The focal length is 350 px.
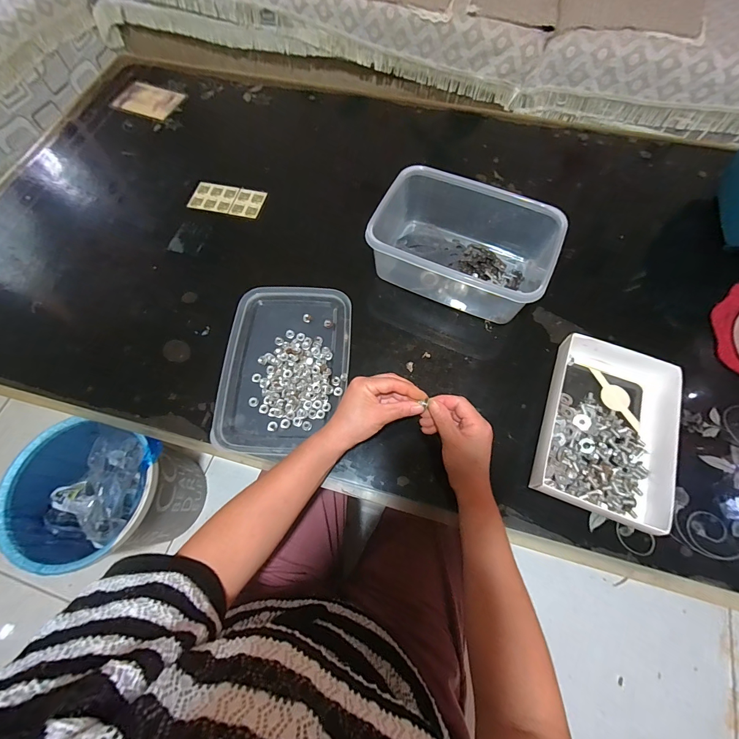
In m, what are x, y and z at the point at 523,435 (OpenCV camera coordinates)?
(0.196, 0.084, 0.448)

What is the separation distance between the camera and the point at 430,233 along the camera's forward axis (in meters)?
0.565

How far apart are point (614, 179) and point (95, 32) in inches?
61.67

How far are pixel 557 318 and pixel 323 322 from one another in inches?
13.41

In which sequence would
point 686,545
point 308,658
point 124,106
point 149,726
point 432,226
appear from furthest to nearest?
1. point 124,106
2. point 432,226
3. point 686,545
4. point 308,658
5. point 149,726

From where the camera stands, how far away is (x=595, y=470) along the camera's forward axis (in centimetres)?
41.8

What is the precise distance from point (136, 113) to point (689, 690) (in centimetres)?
155.9

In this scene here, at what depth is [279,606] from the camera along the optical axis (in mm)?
408

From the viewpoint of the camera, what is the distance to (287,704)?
8.80 inches

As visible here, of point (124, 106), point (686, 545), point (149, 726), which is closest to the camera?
point (149, 726)

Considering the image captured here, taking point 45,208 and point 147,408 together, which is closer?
point 147,408

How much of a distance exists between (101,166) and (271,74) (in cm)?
86.4

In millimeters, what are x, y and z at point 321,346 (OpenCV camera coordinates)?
(-67, -32, 493)

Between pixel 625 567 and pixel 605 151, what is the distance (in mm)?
677

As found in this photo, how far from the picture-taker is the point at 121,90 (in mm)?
703

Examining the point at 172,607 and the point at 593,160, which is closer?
the point at 172,607

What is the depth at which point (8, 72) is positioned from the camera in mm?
949

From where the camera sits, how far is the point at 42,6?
1.001m

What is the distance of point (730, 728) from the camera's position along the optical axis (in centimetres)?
67.6

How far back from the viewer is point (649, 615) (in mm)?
731

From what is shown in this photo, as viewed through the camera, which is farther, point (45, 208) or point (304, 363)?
point (45, 208)

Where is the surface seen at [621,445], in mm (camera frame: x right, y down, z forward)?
(308, 93, 432)

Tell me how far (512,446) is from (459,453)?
0.323 ft
